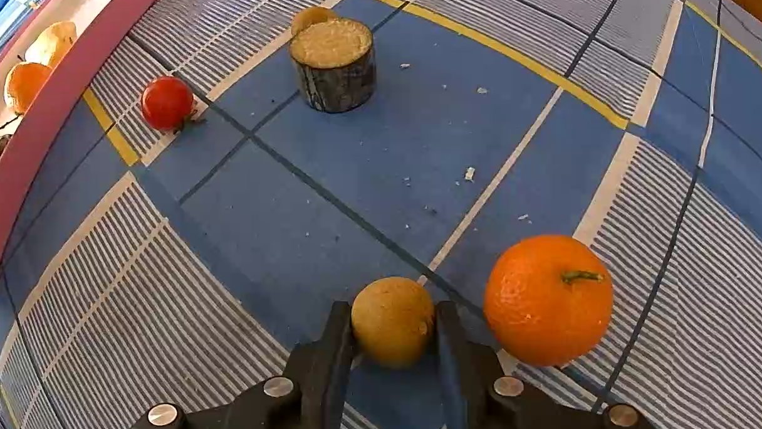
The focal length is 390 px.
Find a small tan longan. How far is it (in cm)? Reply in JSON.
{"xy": [391, 322], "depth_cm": 10.0}
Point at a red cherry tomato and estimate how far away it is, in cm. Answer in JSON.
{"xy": [168, 103], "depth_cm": 14.6}
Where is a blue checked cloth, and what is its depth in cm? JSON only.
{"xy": [526, 148], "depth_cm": 14.5}
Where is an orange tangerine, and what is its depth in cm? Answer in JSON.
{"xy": [548, 300], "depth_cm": 9.2}
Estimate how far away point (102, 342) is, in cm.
11.6
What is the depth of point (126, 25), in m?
0.195
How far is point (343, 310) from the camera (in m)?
0.109
